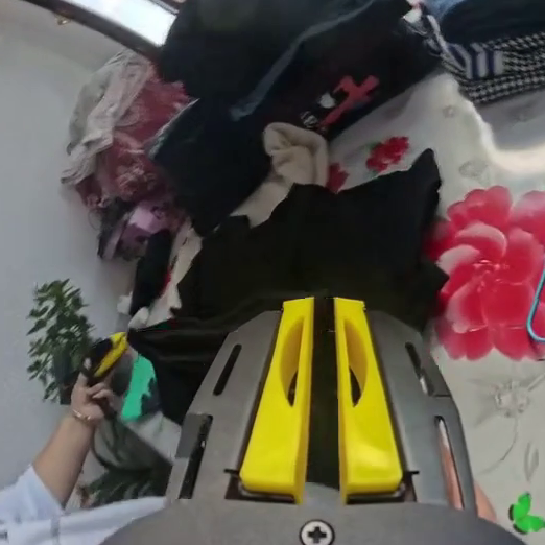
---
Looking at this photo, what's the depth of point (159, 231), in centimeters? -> 112.5
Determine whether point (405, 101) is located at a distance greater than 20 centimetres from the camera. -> Yes
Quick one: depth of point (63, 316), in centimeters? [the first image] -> 84.1
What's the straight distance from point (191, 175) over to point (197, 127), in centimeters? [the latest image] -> 10.9
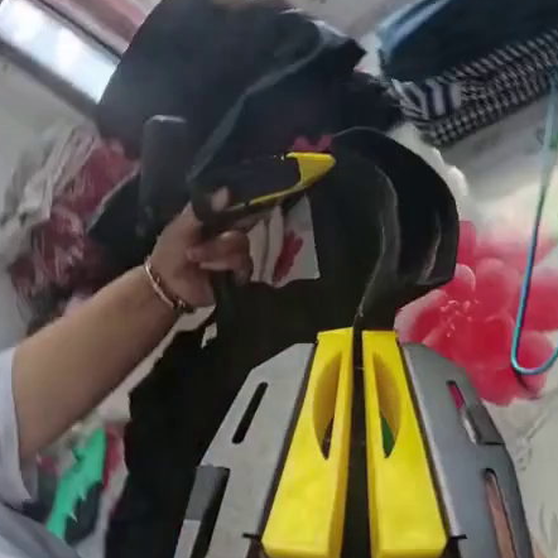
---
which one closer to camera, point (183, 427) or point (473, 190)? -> point (473, 190)
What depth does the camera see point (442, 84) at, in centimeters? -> 37.3
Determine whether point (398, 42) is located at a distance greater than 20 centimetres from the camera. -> Yes
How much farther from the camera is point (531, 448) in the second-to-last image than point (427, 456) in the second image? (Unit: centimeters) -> 7.6
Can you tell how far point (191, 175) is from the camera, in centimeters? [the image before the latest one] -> 65.8
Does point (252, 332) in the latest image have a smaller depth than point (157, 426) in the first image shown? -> Yes
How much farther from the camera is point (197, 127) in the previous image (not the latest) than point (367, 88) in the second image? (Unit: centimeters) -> 8.9
